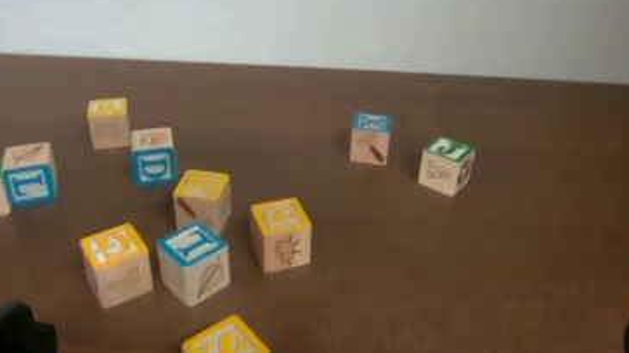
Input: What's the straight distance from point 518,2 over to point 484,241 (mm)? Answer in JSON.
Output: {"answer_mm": 314}
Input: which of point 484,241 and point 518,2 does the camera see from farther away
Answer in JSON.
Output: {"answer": "point 518,2"}
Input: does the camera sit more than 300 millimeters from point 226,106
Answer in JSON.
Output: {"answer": true}
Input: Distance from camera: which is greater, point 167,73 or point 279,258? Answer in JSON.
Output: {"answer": "point 167,73"}
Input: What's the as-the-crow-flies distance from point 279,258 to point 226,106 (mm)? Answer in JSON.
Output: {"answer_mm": 235}
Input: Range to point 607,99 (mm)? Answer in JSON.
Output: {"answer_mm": 593}
